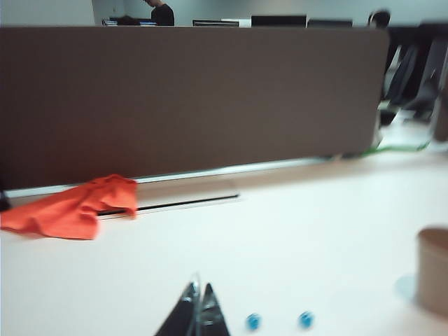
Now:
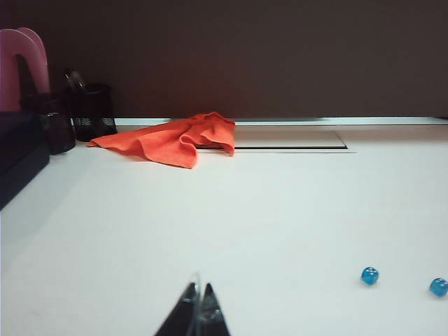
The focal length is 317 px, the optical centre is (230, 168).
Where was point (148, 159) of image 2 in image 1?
[46, 235]
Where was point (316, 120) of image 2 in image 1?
[214, 169]
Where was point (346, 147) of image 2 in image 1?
[239, 194]
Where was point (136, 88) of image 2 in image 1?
[28, 159]
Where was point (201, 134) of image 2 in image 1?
[102, 200]
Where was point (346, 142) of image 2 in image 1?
[239, 189]
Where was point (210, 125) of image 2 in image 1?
[110, 189]
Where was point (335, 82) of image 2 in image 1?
[224, 137]
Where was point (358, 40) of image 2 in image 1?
[237, 103]
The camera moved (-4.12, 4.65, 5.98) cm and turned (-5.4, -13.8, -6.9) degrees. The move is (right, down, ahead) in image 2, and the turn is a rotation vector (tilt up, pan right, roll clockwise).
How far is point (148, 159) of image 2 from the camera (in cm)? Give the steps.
Same point in image 1: (46, 235)
Lens distortion: small
With the camera's turn undone = (46, 235) rotated by (5.4, 13.8, 6.9) degrees = (134, 183)
Disparity in y = 183 - 159 = 24 px
Pixels from centre = 183 - 168 = 15 px
Depth = (focal length · move down - pixels from centre · move ahead) / disparity = (317 · 4.65 - 15 · 5.98) / 24 = (1474.05 - 89.7) / 24 = 1384.35 / 24 = 57.7 cm
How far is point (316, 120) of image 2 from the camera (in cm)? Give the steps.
Same point in image 1: (214, 169)
Lens distortion: small
With the camera's turn undone = (214, 169) rotated by (5.4, 13.8, 6.9) degrees = (293, 141)
Disparity in x = 293 - 316 = -23 px
Pixels from centre = 293 - 230 = 63 px
Depth = (focal length · move right - pixels from centre · move ahead) / disparity = (317 · (-4.12) - 63 · 5.98) / (-23) = (-1306.04 - 376.74) / (-23) = -1682.78 / (-23) = 73.2 cm
